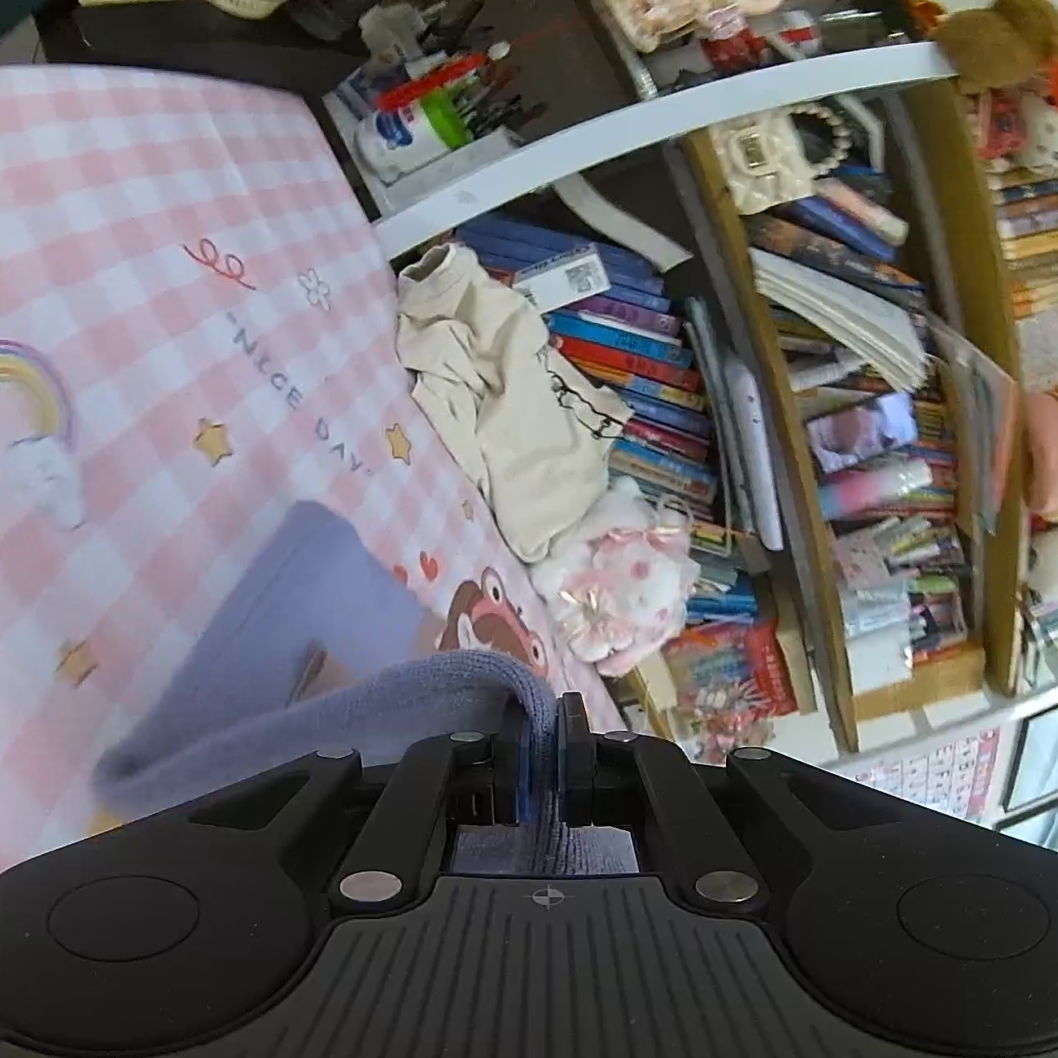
Input: Verify: width of the pink plush > 8 centimeters?
Output: Yep.
Input: what is distance of the tabletop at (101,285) to the camera
Output: ~21.1 centimeters.
Input: Say how far the tabletop is from the crammed bookshelf at (833,406).
Output: ~70.6 centimeters.
Input: I want to know how far the knit is from the camera.
Output: ~31.0 centimeters.
Input: The pink plush — depth?
Output: ~64.3 centimeters.
